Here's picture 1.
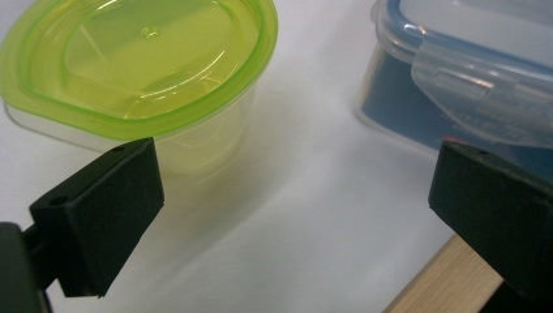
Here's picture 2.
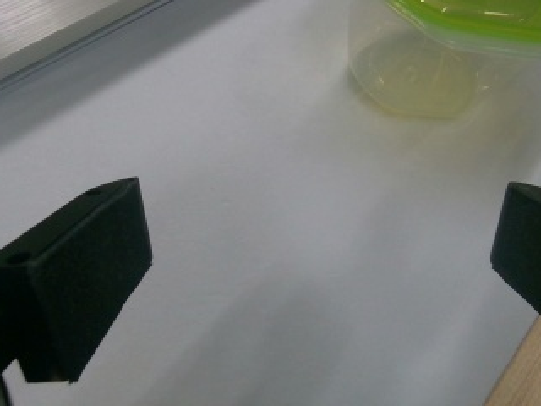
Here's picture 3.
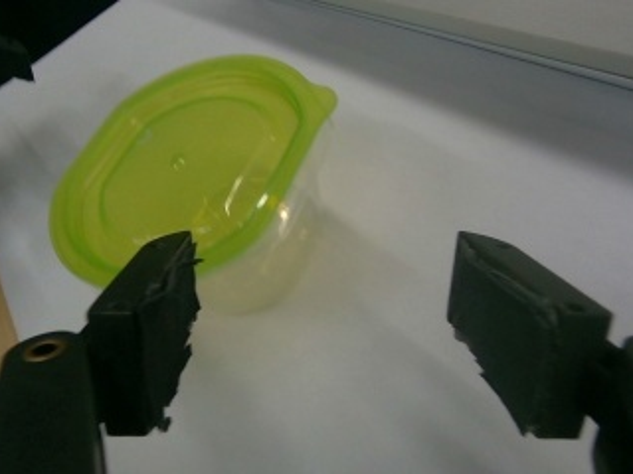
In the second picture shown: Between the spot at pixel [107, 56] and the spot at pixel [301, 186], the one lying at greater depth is the spot at pixel [107, 56].
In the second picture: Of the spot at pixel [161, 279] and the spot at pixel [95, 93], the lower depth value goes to the spot at pixel [161, 279].
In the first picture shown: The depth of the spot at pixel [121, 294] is 0.118 metres.
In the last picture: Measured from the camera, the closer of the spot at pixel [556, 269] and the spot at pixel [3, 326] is the spot at pixel [556, 269].
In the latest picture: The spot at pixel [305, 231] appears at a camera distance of 0.194 metres.
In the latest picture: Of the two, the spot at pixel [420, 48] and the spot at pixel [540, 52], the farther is the spot at pixel [420, 48].
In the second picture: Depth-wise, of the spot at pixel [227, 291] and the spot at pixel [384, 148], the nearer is the spot at pixel [227, 291].
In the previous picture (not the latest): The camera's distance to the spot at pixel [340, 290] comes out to 0.140 metres.
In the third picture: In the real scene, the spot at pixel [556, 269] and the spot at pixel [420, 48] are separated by 0.141 metres, point to point.
